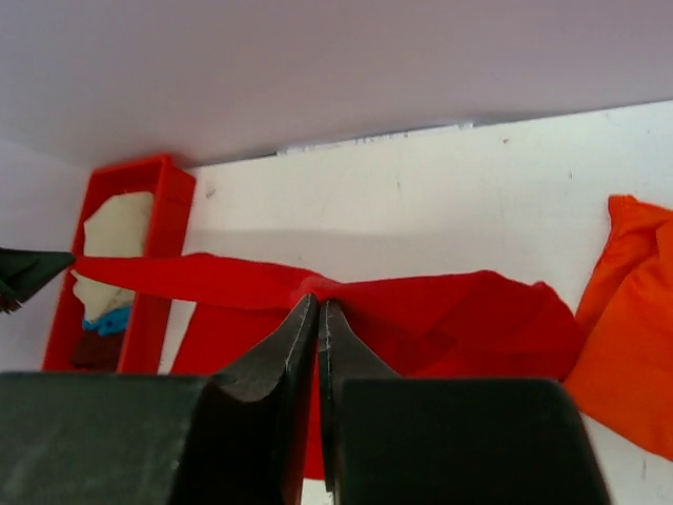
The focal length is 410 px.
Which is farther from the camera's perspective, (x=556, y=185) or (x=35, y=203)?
(x=35, y=203)

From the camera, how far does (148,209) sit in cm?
78.2

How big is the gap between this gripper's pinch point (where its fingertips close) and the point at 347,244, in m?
0.40

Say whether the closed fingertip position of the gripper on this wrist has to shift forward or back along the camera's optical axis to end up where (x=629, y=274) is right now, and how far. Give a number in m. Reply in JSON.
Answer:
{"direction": "forward", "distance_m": 0.197}

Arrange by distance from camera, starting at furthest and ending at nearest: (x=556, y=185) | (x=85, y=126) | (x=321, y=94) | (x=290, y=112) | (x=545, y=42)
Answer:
1. (x=85, y=126)
2. (x=290, y=112)
3. (x=321, y=94)
4. (x=556, y=185)
5. (x=545, y=42)

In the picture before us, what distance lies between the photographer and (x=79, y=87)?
55.4 centimetres

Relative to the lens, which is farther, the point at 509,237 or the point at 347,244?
the point at 347,244

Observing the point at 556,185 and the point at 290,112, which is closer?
the point at 556,185

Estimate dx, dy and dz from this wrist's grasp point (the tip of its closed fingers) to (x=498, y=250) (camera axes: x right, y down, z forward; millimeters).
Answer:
(179, -25, 288)

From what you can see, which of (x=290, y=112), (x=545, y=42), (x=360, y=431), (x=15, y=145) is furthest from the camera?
(x=15, y=145)

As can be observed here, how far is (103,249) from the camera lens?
2.544 ft

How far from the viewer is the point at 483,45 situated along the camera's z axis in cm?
36.7

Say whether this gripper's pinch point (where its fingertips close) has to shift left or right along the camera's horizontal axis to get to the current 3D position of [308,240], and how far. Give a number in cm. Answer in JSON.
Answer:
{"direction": "left", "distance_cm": 3.4}

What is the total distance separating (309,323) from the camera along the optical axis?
0.368 feet

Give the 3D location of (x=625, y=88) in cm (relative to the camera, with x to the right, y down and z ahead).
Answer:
(27.3, -16.1, 38.6)

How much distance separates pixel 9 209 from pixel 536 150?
888 mm

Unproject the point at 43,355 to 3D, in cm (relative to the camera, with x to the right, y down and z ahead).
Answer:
(-58.5, 19.2, 81.2)

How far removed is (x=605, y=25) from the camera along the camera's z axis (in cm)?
32.3

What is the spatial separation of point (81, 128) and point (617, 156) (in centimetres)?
77.1

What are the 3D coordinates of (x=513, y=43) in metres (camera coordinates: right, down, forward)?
(0.155, -0.189, 0.358)

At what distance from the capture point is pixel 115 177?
32.78 inches

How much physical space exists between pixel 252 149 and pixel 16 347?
595 mm

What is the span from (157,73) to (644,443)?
24.02 inches

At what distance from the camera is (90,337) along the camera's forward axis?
31.62 inches

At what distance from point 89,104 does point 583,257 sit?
671 millimetres

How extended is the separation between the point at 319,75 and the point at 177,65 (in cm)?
16.8

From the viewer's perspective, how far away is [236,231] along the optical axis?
0.68m
